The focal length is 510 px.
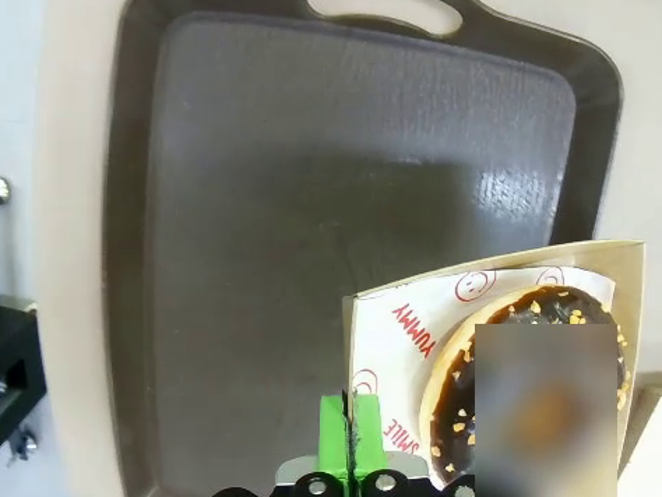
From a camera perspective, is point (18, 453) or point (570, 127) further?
point (18, 453)

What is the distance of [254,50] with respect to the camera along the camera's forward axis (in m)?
0.273

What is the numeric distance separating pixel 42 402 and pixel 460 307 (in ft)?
5.086

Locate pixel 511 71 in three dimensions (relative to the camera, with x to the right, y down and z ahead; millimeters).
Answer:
(105, -105, 273)

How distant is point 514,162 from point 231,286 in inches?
7.44

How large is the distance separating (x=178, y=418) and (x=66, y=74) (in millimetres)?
245

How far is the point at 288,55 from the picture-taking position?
0.274 metres

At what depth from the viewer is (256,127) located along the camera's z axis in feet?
0.934

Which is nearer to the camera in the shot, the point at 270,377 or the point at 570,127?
the point at 570,127

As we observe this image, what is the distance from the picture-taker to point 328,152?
288 mm

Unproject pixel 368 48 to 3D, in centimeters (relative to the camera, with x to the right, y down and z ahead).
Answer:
(2.0, -11.4, 27.2)

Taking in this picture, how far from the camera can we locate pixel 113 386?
30.7 cm

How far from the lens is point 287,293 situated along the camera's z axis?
31.0cm

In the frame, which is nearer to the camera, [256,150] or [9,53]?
[256,150]

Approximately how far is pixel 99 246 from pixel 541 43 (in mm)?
281

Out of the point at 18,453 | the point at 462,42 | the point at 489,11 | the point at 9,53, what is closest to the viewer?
the point at 489,11

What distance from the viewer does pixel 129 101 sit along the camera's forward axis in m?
0.265

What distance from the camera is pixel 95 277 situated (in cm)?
31.4

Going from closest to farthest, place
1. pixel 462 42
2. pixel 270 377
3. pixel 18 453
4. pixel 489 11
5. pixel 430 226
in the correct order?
pixel 489 11 → pixel 462 42 → pixel 430 226 → pixel 270 377 → pixel 18 453

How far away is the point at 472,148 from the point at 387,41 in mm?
80

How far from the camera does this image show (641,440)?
32.2 cm

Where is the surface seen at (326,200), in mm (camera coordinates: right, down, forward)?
(-3, -28, 295)

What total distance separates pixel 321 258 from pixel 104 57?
0.186 metres
